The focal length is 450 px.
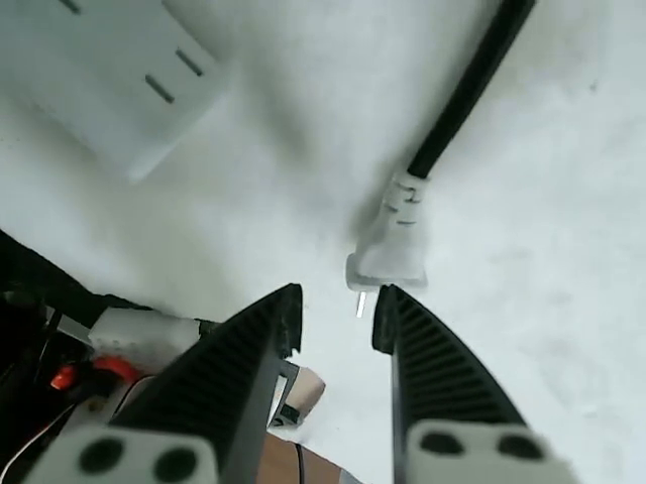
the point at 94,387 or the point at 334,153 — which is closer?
the point at 334,153

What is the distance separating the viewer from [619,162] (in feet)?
0.338

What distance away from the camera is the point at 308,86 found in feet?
0.358

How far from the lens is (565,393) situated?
0.176m

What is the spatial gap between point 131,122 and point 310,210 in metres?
0.059

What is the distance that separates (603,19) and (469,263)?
73 mm

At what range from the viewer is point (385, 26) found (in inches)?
3.74

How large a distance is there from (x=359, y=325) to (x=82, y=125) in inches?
4.70

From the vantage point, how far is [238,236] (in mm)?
158

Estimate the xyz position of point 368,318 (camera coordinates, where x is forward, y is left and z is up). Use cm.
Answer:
(17.3, -1.3, -2.9)

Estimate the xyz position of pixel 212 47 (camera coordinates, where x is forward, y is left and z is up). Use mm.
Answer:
(109, 29, 46)

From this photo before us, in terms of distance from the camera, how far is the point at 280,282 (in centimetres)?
17.1

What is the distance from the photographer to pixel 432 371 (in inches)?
3.77

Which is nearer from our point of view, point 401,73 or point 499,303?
point 401,73

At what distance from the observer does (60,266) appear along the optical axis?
205 millimetres

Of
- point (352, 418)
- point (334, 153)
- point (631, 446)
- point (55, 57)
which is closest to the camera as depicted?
point (55, 57)

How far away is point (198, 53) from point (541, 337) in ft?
0.446

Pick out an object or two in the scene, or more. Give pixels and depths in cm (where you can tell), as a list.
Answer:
- small white moulded two-prong plug [389,252]: 13.5 cm
- black cord [468,91]
- white bench [565,303]: 14.0 cm
- white rectangular outlet block [111,81]: 8.9 cm
